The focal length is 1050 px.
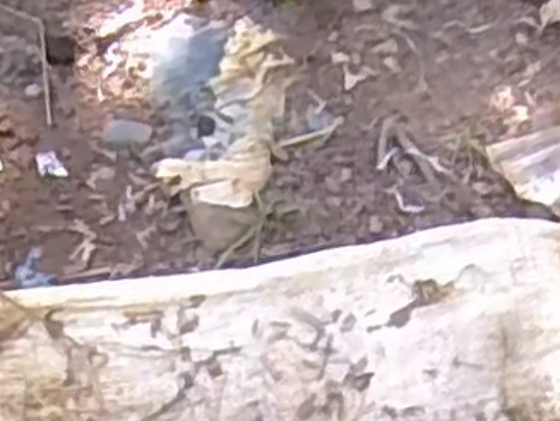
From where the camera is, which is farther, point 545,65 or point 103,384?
point 545,65

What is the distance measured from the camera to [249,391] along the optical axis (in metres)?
0.575

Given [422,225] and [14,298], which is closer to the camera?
[14,298]

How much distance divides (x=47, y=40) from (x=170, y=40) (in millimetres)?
80

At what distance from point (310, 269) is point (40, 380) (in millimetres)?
163

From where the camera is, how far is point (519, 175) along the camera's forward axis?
0.653m

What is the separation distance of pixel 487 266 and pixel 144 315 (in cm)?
19.5

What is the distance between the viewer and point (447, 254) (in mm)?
602

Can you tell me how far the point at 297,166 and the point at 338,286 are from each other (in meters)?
0.089

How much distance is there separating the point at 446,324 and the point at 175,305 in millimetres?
151

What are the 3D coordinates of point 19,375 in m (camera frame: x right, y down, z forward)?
(-0.142, 0.090, 0.565)

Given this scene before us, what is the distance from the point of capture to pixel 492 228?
0.607m

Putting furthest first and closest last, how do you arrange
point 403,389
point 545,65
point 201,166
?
point 545,65 → point 201,166 → point 403,389

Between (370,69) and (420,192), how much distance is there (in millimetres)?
95

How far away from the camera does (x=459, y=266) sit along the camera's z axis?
0.599m

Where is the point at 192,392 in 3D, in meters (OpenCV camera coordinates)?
(-0.048, 0.101, 0.577)

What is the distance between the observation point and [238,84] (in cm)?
67.1

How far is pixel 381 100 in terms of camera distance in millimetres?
679

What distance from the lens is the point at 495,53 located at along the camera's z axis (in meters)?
0.713

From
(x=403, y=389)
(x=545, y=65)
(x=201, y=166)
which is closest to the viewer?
(x=403, y=389)

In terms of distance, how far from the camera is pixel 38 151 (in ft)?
2.125

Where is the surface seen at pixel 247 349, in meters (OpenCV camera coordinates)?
(-0.018, 0.078, 0.587)

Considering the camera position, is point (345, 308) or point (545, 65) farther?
point (545, 65)
